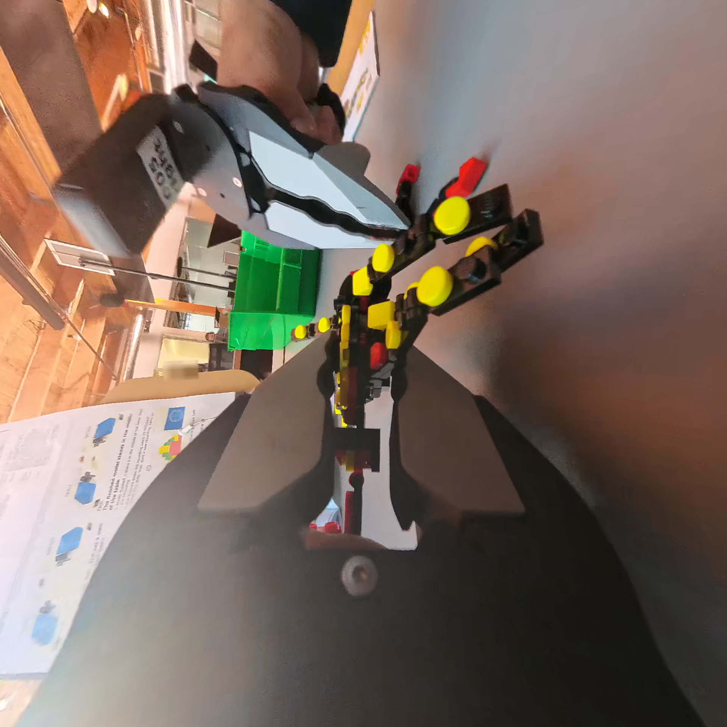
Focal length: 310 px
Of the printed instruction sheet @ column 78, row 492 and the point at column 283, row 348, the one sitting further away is the point at column 283, row 348.
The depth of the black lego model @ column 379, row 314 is 10.2 cm.
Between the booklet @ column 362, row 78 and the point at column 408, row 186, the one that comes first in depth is the point at column 408, row 186.
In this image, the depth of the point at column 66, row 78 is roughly 308.6 cm.
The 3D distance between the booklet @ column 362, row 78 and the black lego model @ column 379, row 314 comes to 35.1 cm.
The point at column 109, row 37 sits 470.5 cm from the camera.
